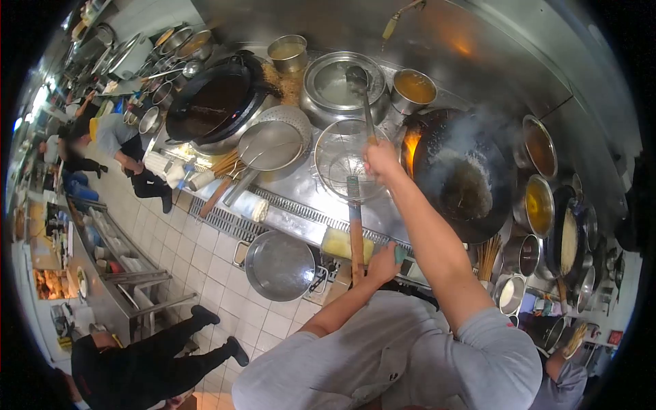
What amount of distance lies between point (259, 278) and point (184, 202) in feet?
4.048

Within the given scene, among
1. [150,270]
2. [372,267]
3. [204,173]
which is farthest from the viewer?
[150,270]

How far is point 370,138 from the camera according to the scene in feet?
1.719

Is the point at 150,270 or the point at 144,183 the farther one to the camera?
the point at 150,270

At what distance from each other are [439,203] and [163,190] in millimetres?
2085

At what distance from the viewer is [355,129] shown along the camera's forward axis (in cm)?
70.0

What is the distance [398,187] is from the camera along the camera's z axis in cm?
41.3

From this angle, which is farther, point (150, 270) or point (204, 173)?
point (150, 270)

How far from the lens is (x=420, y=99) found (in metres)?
0.697

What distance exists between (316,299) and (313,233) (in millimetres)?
909

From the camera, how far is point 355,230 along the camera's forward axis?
668 millimetres

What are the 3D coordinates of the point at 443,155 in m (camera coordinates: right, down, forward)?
(0.431, -0.184, 0.681)

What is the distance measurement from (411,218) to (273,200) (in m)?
0.556

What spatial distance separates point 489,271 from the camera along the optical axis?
602mm

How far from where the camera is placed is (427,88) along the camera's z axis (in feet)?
2.325

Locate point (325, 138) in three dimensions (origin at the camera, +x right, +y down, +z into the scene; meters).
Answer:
(-0.010, -0.265, 0.811)

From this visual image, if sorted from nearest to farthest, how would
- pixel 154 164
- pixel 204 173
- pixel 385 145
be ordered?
1. pixel 385 145
2. pixel 204 173
3. pixel 154 164

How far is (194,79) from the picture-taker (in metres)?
0.786

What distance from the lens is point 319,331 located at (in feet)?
1.317

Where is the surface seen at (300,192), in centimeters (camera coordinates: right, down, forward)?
(-10.4, -4.9, 80.2)

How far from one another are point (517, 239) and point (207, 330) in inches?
84.60

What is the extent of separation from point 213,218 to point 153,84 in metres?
1.149

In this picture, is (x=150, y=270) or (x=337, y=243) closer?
(x=337, y=243)
